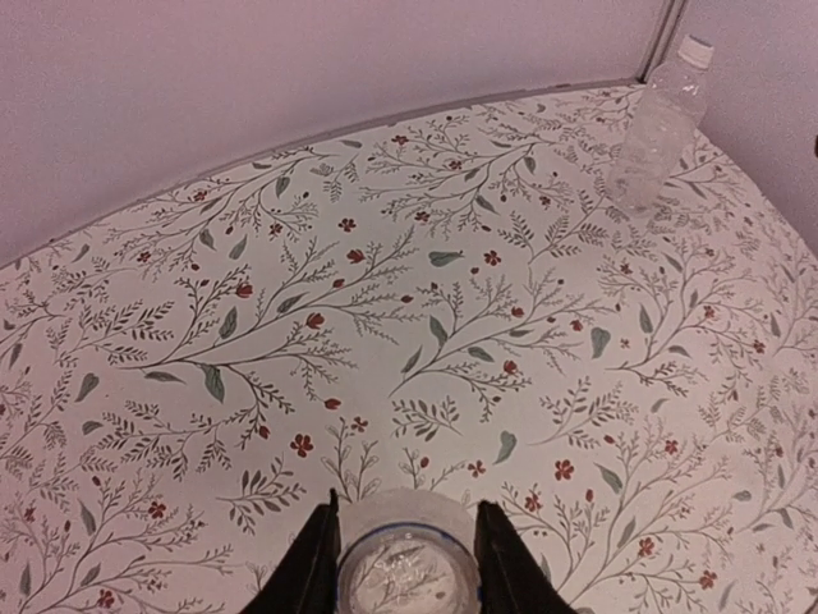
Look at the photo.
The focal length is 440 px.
> I need the approach-axis distance from the fingertips to the bottle.
318 mm.
> Is the target, the bottle, left or right of where the fingers are?
Right.
> Please tell me how far I should go up or down in the gripper's own frame to center on the bottle.
110 mm up.
